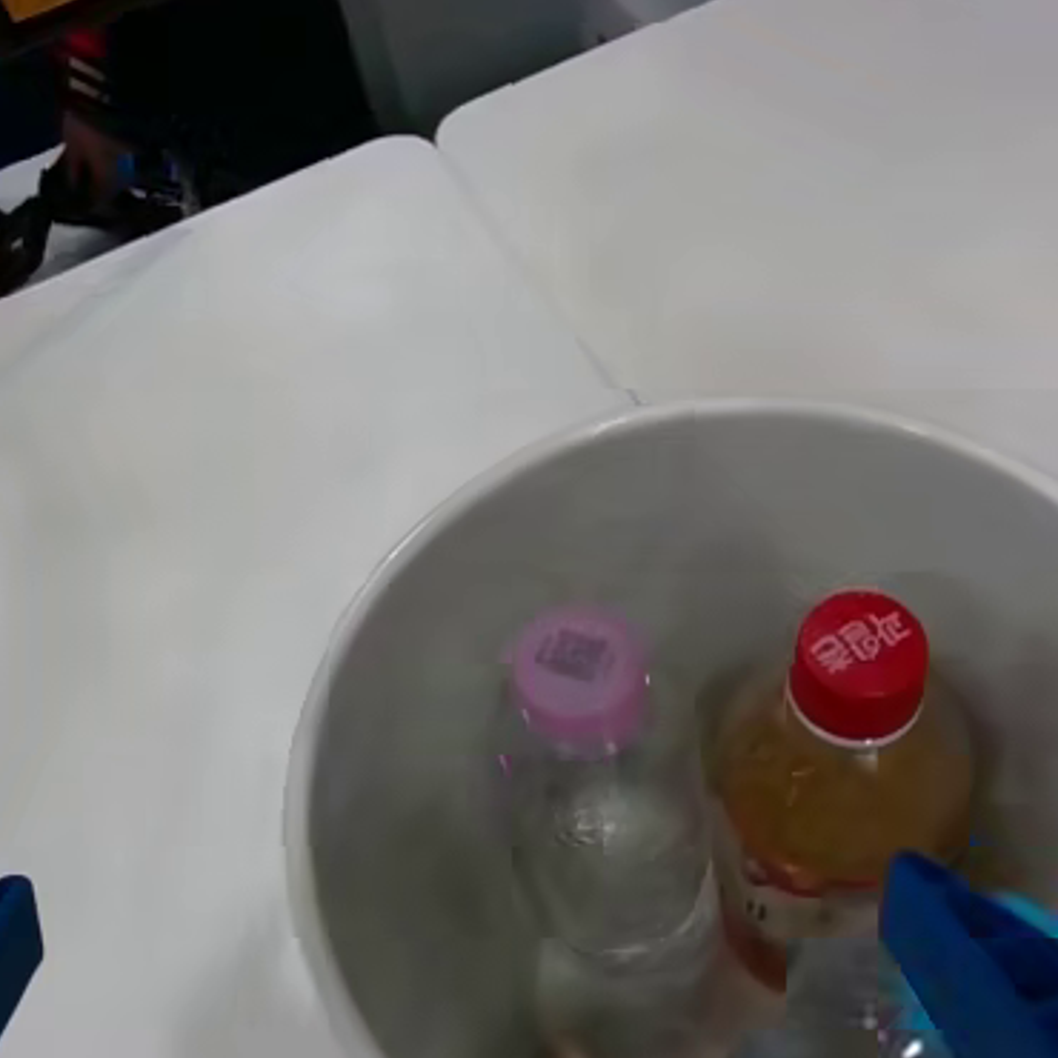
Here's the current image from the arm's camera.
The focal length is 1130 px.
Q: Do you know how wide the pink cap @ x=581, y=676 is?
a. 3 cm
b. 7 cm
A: a
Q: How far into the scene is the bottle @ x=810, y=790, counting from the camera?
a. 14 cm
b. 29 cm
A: b
